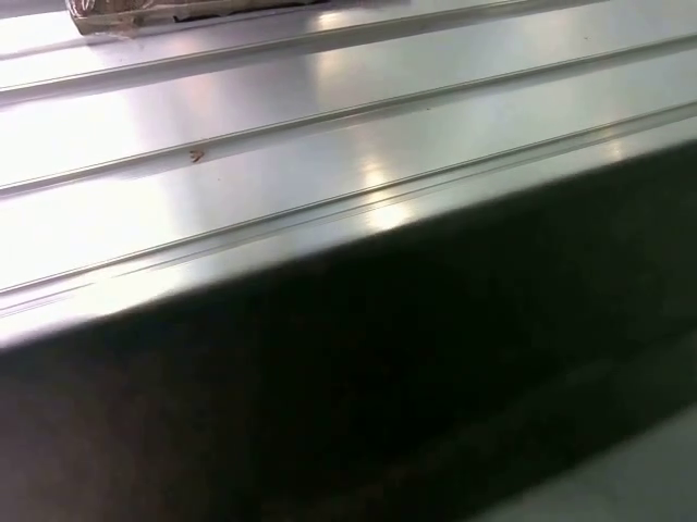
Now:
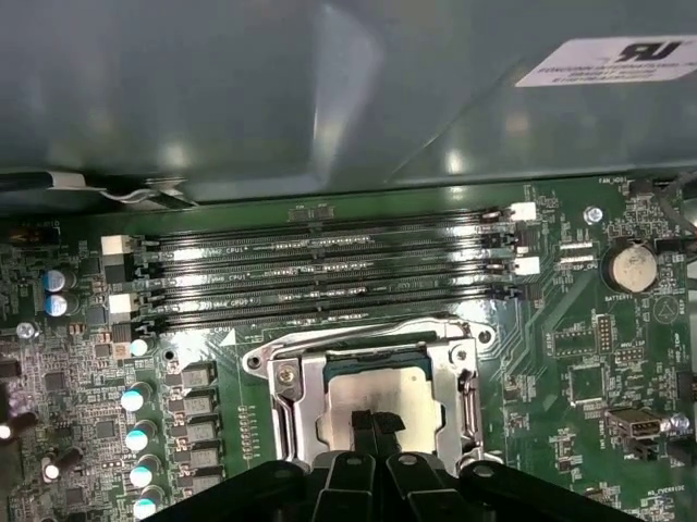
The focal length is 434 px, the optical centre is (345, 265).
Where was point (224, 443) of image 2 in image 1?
out of view
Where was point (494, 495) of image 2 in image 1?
on the gripper
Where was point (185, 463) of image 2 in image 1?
out of view
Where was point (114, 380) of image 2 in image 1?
out of view
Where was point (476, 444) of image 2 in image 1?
out of view
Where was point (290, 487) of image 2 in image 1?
on the gripper
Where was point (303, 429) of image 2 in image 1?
out of view
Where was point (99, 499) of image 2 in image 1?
out of view
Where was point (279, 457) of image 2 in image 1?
out of view
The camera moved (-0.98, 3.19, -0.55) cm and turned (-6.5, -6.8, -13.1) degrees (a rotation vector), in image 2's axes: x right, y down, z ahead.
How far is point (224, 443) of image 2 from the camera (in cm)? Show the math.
Match in image 1: out of view, so can't triangulate
Estimated depth ≈ 16.9 cm
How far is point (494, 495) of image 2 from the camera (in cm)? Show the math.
Match in image 1: it moves with the camera, so can't triangulate
Estimated depth ≈ 9.5 cm
